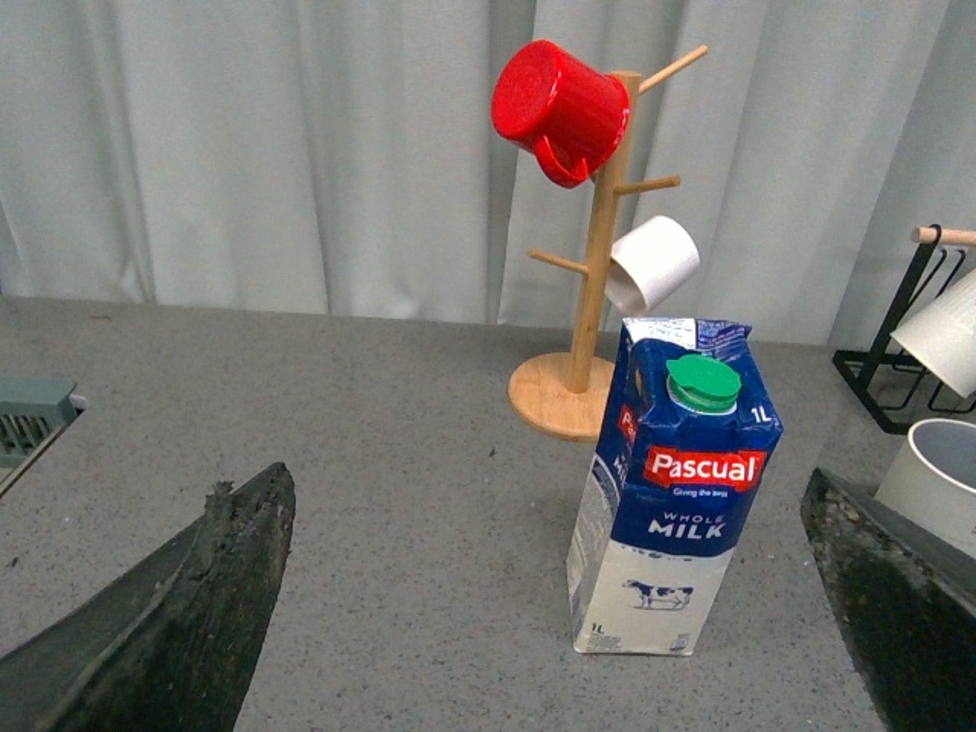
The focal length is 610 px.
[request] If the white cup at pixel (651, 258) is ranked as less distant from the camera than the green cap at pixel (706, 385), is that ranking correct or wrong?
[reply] wrong
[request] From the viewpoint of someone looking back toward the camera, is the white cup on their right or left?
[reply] left
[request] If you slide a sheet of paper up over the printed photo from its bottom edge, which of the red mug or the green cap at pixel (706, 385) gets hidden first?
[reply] the green cap
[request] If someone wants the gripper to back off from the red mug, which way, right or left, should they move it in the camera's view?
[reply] left
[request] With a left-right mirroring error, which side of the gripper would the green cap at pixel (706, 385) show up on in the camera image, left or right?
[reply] left
